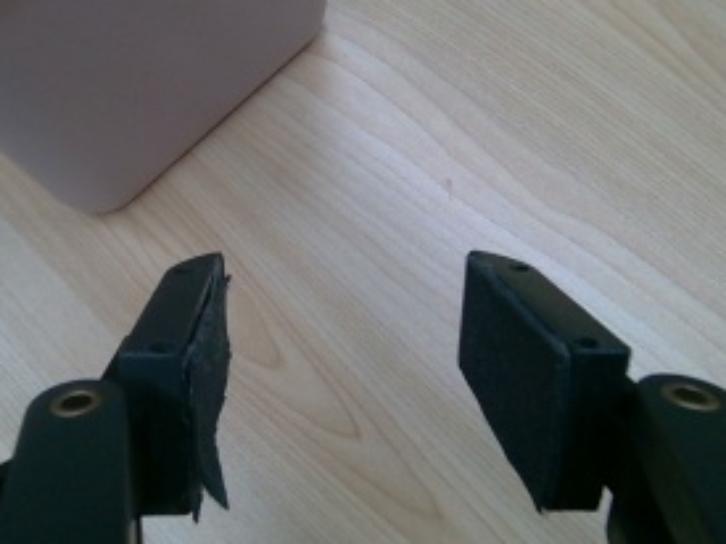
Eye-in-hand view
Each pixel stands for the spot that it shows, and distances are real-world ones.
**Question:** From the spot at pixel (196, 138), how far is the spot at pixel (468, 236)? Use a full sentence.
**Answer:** A string stretched from the spot at pixel (196, 138) to the spot at pixel (468, 236) would measure 12.0 cm.

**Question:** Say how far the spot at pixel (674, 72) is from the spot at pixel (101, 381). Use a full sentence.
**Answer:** The direct distance between the spot at pixel (674, 72) and the spot at pixel (101, 381) works out to 28.6 cm.

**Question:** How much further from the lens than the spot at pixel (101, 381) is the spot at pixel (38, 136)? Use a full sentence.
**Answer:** The depth gap between the spot at pixel (101, 381) and the farther spot at pixel (38, 136) is 9.5 cm.

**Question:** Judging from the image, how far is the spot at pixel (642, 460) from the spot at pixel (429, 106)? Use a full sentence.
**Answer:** Taking depth into account, the spot at pixel (642, 460) and the spot at pixel (429, 106) are 21.3 cm apart.

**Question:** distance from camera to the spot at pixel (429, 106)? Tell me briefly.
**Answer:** The depth of the spot at pixel (429, 106) is 25.8 cm.

